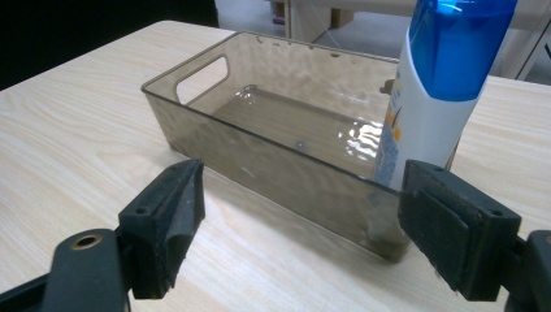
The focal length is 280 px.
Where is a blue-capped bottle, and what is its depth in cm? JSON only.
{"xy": [458, 27], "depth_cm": 10.9}
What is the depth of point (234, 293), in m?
0.202
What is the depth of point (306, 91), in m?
0.356
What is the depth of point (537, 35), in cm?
127.1
